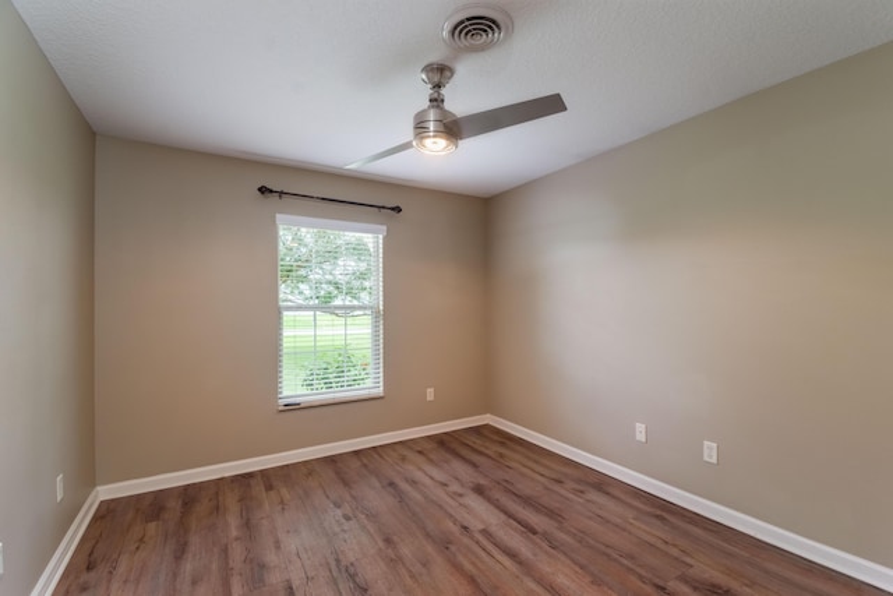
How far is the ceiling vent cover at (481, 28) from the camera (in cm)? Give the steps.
Edge pixels: (442, 28), (512, 28)
Actual size ≈ 28.8 cm
Apparent size = 512 - 442 = 70 px
Focal length ≈ 410 px
Distance = focal length * actual size / apparent size = 410 * 28.8 / 70 = 168.7 cm
